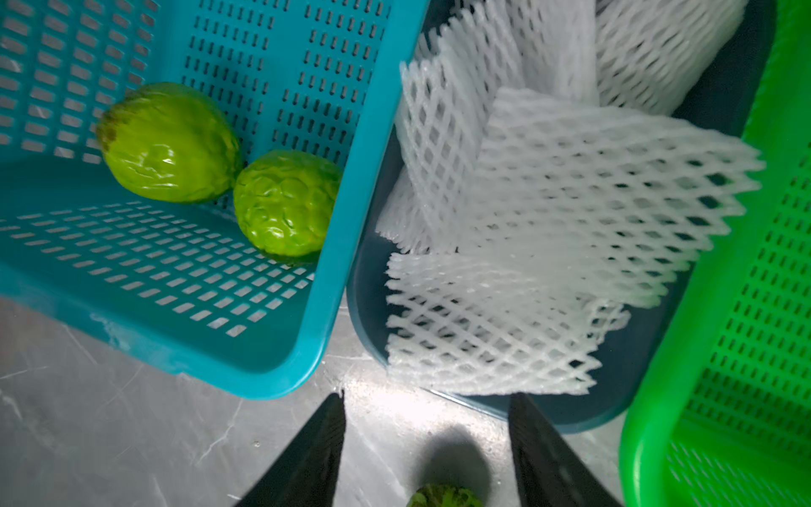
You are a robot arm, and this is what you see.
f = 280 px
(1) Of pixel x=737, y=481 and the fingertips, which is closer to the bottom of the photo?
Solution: pixel x=737, y=481
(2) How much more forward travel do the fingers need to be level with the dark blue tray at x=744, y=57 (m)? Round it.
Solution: about 0.08 m
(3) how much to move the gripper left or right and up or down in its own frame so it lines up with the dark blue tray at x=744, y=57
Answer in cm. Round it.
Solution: 14 cm right, 10 cm up
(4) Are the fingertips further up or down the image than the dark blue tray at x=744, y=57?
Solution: down
